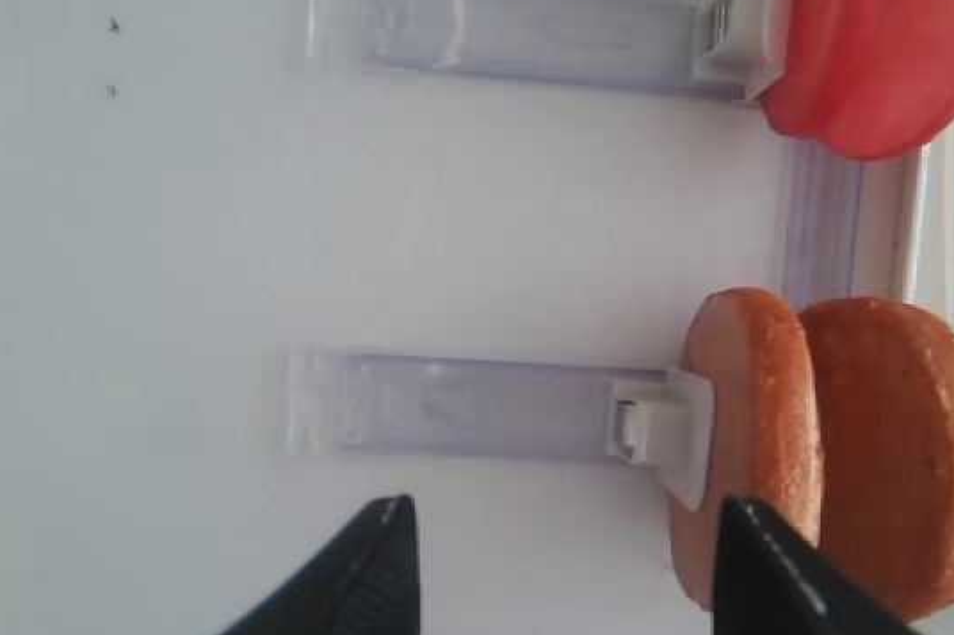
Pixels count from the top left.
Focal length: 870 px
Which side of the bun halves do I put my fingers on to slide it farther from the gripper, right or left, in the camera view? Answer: left
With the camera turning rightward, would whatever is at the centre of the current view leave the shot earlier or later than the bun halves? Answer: earlier
